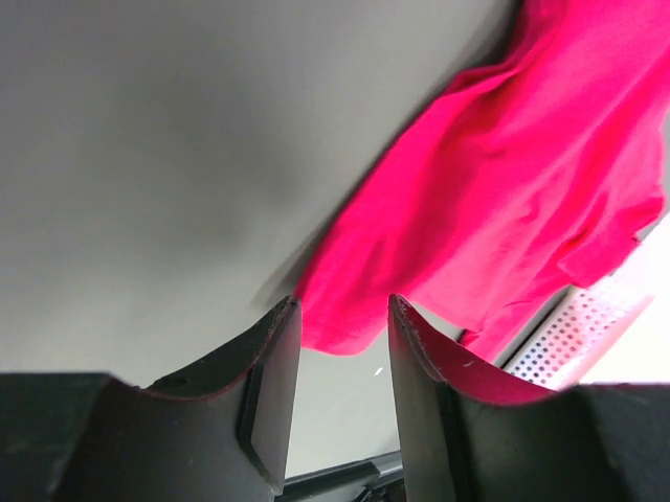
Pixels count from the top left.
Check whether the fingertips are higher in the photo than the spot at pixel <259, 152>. No.
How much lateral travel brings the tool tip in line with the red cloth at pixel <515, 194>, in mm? Probably 79mm right.
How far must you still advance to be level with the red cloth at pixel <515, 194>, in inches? Approx. 2.3in.
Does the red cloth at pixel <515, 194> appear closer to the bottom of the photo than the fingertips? No.
